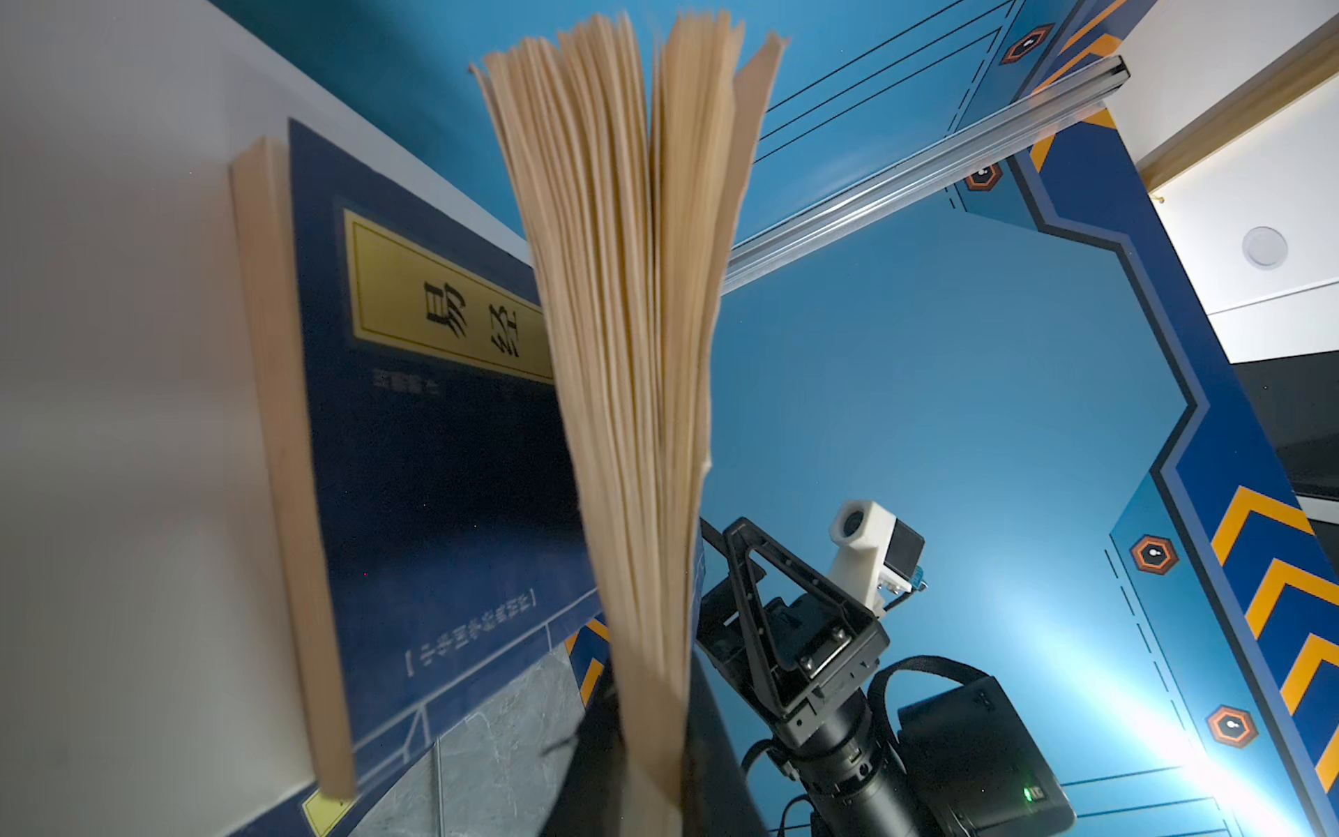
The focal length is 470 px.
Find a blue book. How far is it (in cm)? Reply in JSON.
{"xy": [439, 577], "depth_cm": 11.1}
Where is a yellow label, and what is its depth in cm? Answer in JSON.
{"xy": [429, 309], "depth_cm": 13.2}
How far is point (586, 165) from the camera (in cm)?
7.1
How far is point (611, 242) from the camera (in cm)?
7.2
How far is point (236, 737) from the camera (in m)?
0.078
